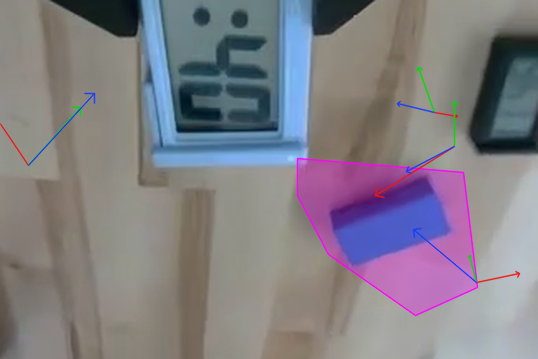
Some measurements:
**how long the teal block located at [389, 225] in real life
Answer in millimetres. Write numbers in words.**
sixty-three millimetres

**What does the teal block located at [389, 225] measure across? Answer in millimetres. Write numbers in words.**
thirty-six millimetres

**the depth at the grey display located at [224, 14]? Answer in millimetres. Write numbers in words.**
one hundred two millimetres

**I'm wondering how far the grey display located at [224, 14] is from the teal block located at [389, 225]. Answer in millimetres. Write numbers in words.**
two hundred thirty-three millimetres

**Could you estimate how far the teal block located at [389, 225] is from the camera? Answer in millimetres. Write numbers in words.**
three hundred six millimetres

